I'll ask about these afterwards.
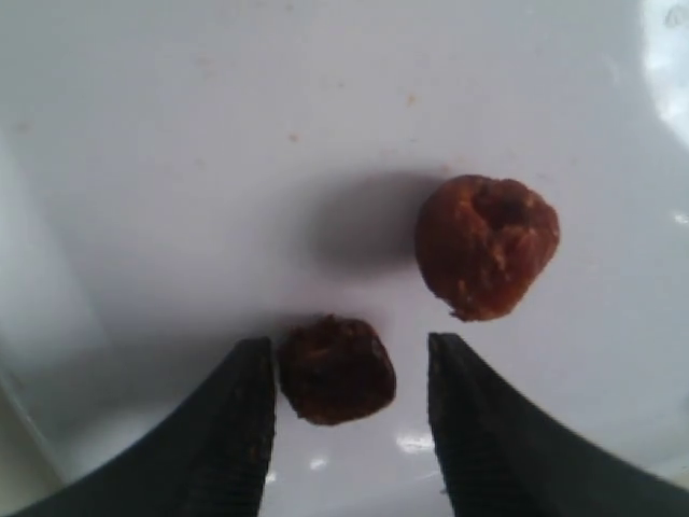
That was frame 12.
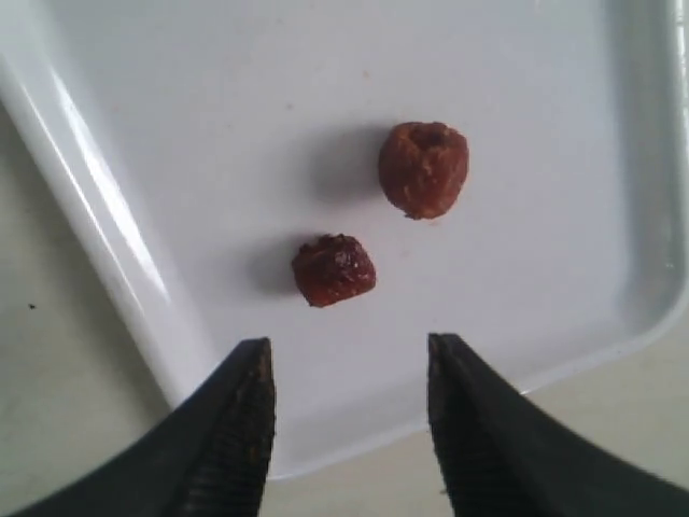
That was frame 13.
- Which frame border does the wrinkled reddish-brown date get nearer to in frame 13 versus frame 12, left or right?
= left
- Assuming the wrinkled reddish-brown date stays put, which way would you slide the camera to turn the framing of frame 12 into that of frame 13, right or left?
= right
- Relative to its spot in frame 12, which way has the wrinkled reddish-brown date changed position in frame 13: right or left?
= left
